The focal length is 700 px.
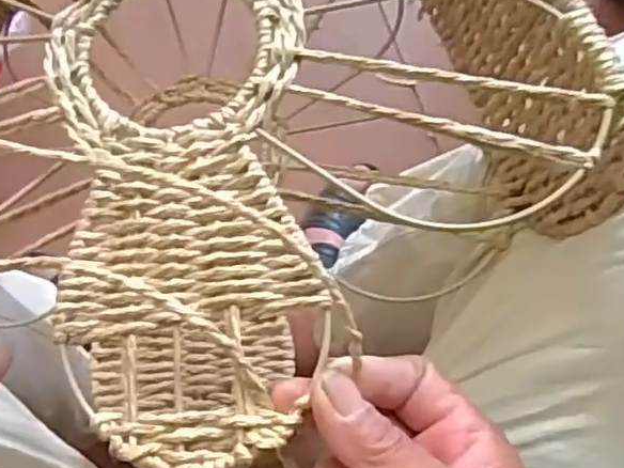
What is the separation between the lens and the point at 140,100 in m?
0.43

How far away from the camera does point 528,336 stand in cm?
35.1

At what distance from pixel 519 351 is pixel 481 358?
21 mm

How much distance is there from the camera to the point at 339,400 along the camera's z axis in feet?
0.86

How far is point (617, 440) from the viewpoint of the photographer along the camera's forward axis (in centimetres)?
32.6

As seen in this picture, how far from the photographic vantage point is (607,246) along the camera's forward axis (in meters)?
0.33

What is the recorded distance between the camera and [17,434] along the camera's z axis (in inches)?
14.02

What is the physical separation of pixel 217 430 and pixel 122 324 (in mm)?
57

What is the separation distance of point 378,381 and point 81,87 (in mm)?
182

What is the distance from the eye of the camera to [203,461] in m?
0.26

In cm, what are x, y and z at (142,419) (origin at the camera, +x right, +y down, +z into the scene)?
(-6.7, 7.3, 26.4)

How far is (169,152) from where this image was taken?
0.968 feet

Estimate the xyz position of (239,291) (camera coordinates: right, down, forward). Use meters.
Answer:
(-0.030, 0.023, 0.277)

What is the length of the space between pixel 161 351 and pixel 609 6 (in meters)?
0.73

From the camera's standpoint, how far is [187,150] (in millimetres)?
295

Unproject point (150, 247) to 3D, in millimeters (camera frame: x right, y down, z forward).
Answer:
(-68, 6, 283)
